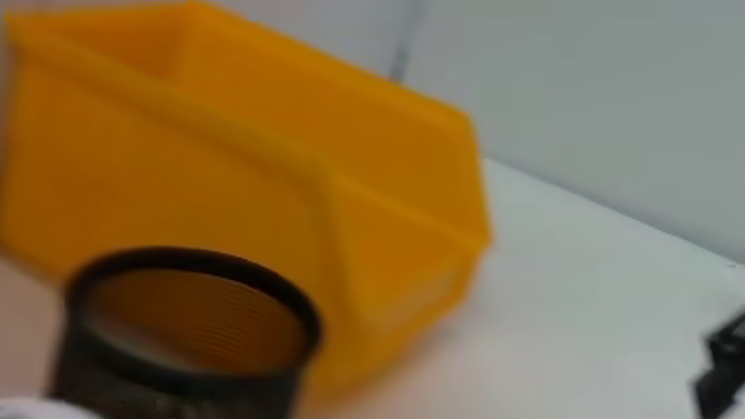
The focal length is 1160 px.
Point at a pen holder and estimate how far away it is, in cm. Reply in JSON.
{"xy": [181, 400], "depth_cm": 34.5}
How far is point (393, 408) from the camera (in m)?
0.549
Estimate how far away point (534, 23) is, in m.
0.918
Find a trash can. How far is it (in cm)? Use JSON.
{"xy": [250, 172], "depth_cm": 50.6}
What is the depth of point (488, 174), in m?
0.907
